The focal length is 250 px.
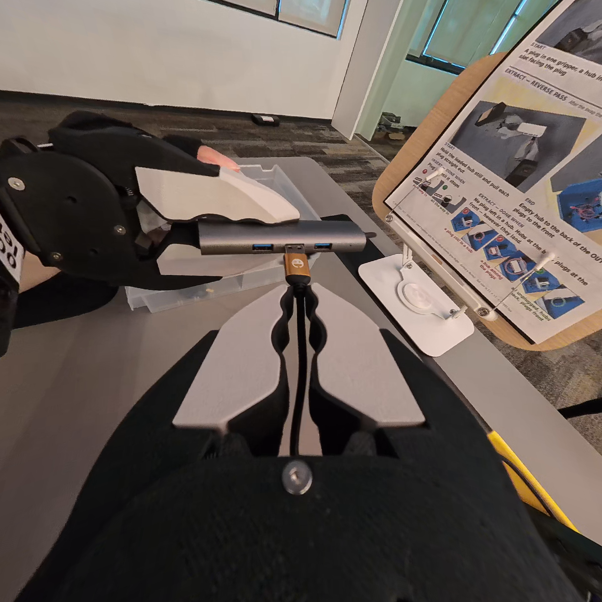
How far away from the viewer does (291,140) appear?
2.630 m

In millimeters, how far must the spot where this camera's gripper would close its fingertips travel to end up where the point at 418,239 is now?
308

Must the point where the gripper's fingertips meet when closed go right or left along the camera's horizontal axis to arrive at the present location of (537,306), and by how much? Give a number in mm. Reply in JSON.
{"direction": "right", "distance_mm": 282}

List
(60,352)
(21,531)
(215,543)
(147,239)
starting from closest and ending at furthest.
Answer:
(215,543)
(147,239)
(21,531)
(60,352)

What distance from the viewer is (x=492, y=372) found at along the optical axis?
17.91 inches

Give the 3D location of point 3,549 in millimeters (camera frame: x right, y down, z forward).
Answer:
(-243, 203, 206)

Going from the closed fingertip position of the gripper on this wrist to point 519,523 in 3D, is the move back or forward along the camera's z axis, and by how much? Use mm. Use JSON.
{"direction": "back", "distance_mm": 98}

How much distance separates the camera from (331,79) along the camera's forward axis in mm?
2815

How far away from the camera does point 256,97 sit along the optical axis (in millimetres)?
2565

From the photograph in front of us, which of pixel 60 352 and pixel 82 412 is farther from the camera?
pixel 60 352

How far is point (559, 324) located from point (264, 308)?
358 mm

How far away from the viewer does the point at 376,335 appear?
0.093 meters

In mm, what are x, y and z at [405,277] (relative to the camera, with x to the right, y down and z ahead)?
(223, -50, 538)

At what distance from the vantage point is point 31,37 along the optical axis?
1.638 meters

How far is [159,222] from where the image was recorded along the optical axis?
168 mm

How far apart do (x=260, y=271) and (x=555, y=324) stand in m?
0.376

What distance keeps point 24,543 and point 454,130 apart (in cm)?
63.7

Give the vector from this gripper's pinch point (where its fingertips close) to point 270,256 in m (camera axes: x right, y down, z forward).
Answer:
(-0.020, -0.025, 0.032)

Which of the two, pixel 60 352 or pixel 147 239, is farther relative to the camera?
pixel 60 352

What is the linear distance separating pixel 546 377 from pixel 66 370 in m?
2.126

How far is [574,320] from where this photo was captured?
28.1cm

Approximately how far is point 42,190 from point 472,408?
53.2cm

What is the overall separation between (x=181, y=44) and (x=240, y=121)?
2.255ft

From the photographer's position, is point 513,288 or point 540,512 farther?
point 513,288

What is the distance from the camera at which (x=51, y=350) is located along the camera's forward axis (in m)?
0.299

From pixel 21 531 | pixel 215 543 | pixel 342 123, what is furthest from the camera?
pixel 342 123

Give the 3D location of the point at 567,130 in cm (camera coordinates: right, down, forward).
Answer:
(29.3, -18.7, 27.7)
